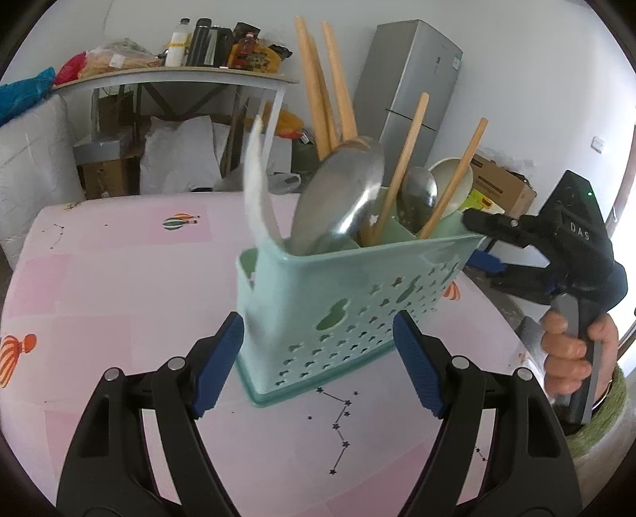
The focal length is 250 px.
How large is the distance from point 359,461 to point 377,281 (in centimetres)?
14.7

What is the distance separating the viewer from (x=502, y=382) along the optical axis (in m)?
0.06

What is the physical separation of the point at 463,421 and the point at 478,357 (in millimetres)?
280

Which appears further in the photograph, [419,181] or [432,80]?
[432,80]

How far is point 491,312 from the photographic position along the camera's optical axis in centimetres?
33.9

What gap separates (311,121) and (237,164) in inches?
37.11

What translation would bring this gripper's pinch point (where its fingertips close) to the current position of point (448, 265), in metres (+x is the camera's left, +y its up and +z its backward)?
(-0.093, 0.026, -0.029)

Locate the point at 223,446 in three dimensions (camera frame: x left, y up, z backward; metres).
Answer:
(0.067, -0.133, -0.120)

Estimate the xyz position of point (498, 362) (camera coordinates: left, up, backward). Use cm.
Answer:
(-24.8, -15.2, -24.6)

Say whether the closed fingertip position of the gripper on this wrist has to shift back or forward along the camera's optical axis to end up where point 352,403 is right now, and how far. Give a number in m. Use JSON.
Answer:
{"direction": "forward", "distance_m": 0.045}

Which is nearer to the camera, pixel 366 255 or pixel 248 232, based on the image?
pixel 366 255

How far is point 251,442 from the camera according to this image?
129mm

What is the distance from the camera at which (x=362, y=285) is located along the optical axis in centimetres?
10.7

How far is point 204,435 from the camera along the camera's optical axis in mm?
121

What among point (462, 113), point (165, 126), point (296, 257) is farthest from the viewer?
point (462, 113)

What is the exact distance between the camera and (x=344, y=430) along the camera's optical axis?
0.505 ft

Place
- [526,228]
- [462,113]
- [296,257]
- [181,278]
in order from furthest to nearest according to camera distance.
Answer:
1. [462,113]
2. [181,278]
3. [526,228]
4. [296,257]

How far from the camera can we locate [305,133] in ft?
6.07

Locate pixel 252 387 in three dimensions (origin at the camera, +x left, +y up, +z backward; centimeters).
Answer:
(4.9, -9.7, -15.3)

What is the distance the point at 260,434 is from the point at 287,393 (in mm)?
40

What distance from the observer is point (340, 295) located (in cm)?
10.2

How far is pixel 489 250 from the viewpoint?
1531mm

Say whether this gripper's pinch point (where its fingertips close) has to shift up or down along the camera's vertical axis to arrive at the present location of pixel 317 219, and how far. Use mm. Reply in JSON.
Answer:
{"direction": "up", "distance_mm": 48}

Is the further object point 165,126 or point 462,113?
point 462,113

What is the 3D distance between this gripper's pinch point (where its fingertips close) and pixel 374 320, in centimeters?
4.2

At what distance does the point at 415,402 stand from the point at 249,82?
98.7cm

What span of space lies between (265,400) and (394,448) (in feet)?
0.37
